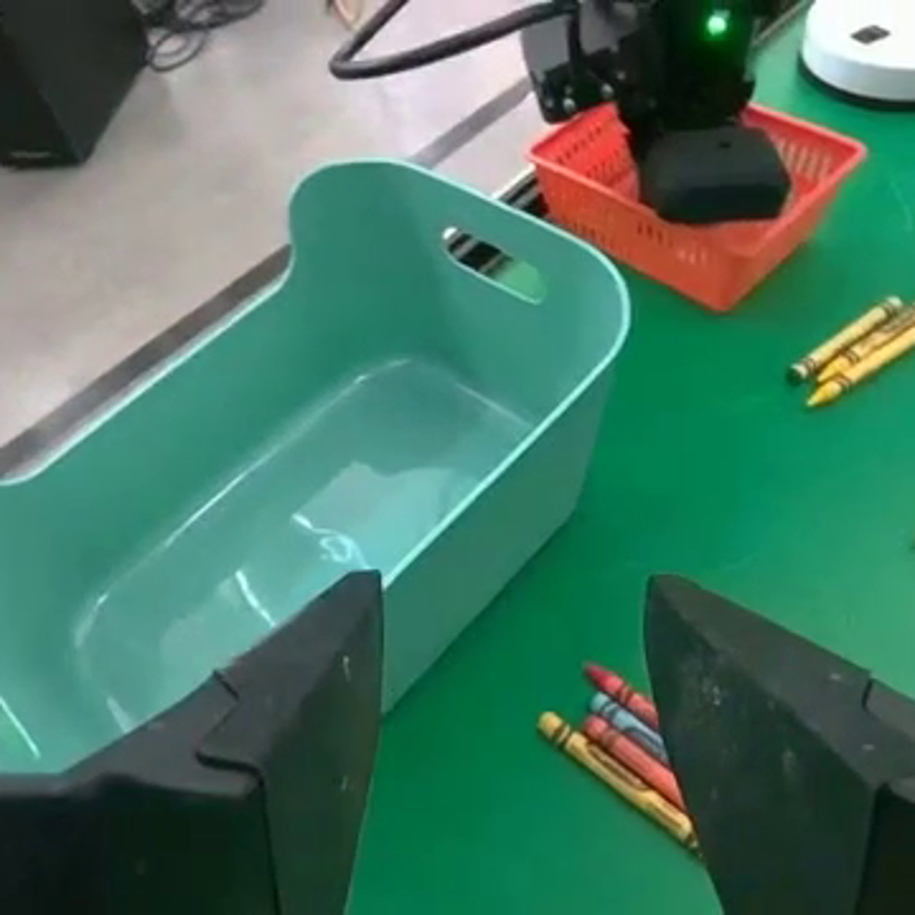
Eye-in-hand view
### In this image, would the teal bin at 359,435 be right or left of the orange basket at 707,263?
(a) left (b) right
a

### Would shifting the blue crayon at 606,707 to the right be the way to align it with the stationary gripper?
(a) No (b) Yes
a

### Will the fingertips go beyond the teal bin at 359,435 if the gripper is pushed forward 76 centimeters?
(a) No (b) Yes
b

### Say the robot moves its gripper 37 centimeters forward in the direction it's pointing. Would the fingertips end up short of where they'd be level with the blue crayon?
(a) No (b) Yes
a

